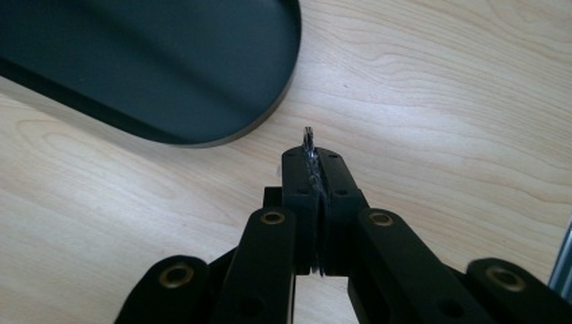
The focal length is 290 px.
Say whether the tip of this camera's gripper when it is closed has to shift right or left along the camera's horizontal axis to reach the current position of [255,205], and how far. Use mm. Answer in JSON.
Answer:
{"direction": "left", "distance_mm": 30}

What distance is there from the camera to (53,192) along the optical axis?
21.0 cm

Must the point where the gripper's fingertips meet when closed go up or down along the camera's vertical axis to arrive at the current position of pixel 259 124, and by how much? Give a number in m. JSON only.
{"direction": "up", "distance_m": 0.033}

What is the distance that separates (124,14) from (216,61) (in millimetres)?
77

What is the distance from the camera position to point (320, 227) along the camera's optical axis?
85mm

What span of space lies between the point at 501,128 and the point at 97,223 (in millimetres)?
304

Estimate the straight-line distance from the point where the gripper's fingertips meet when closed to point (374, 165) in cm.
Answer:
11.7

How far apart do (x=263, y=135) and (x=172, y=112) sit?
0.069 m

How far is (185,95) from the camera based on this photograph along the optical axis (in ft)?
0.705

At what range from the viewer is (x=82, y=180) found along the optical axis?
0.211 m

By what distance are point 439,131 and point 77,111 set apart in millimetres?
267

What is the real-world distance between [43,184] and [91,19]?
12.6cm

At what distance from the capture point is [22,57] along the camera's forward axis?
0.213 metres

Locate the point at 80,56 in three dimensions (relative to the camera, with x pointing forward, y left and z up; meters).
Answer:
(0.215, 0.152, 0.078)

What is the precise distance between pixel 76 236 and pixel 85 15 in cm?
16.3

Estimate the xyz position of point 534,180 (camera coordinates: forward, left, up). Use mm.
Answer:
(216, -185, -14)

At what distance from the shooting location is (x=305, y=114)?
0.708ft

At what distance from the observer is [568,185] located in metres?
0.216

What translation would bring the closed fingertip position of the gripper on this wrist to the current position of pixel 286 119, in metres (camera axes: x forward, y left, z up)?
(0.103, 0.008, 0.038)

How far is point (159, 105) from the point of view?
21.4cm

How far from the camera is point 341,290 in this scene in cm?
21.0

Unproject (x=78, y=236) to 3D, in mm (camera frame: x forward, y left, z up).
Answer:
(208, 148, -54)
